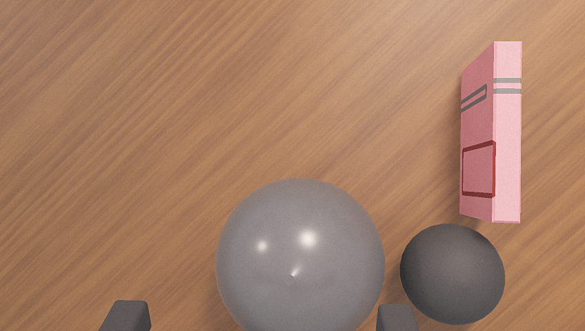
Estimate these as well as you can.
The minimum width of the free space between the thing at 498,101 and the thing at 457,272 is 5 millimetres.
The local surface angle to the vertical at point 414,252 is 25 deg.
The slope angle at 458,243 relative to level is 47 deg.
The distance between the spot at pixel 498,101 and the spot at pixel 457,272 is 64 millimetres.
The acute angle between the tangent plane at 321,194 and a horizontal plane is 61 deg.
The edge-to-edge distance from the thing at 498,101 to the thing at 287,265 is 39 millimetres.
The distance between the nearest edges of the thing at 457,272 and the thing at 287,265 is 10 millimetres.
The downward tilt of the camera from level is 83 deg.
